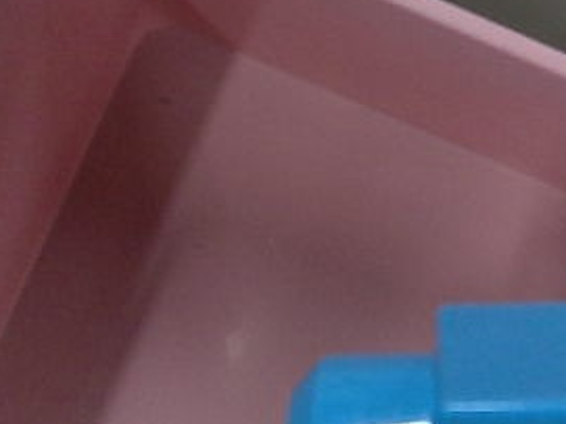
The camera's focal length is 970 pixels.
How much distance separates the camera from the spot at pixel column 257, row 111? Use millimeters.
Around 261 mm.

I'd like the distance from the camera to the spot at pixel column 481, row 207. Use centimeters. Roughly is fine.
26 cm.

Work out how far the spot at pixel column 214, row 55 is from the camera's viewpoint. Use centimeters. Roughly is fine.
I'd estimate 26 cm.

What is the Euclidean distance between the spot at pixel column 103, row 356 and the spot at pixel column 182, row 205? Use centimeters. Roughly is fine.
They're about 4 cm apart.

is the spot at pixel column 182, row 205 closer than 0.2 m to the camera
No.

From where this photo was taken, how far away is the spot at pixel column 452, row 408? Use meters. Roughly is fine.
0.11 m, roughly.

